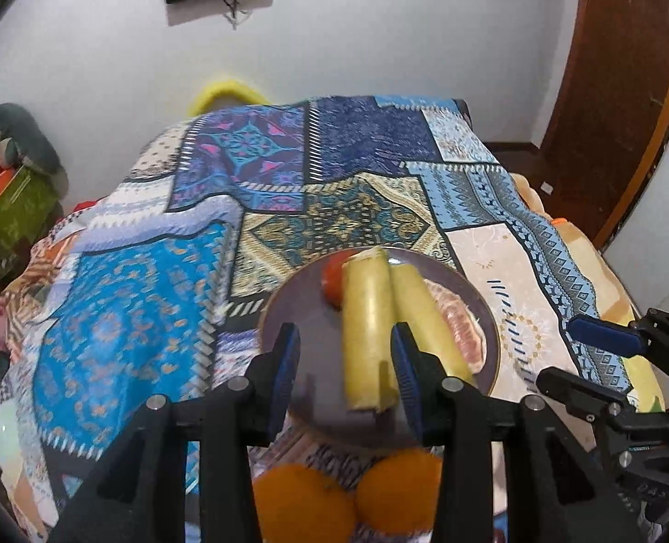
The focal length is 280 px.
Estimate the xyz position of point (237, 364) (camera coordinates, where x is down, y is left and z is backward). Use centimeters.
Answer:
(7.3, 7.6, -20.5)

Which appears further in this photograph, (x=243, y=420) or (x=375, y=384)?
(x=375, y=384)

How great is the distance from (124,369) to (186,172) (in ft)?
0.87

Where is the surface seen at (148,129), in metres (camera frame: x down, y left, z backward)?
(-0.593, 0.808, -0.910)

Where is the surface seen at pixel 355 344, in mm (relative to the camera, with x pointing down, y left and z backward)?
(47, -13, -177)

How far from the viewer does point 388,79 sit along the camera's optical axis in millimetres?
1083

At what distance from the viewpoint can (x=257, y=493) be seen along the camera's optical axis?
0.11 metres

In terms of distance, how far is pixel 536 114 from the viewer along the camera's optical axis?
4.675 feet

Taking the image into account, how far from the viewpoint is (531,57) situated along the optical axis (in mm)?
1044

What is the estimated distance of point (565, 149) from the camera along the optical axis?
52.76 inches

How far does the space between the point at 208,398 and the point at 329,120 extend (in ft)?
1.57

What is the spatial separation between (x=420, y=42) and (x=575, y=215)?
52.91 inches

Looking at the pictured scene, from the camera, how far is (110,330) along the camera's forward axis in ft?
0.63

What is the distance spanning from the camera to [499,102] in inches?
51.11

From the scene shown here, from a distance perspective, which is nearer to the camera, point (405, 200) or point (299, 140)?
point (405, 200)

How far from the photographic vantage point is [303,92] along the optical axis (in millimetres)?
1042

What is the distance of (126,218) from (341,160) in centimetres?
31.6

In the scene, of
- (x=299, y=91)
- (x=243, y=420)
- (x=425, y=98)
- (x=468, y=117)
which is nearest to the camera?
(x=243, y=420)

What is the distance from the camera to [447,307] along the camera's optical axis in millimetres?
214

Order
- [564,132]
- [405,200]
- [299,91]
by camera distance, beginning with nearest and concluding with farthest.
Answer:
[405,200], [299,91], [564,132]

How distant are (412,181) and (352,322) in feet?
0.84

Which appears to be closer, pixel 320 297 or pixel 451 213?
pixel 320 297

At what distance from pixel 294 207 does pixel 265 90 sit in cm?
96.3
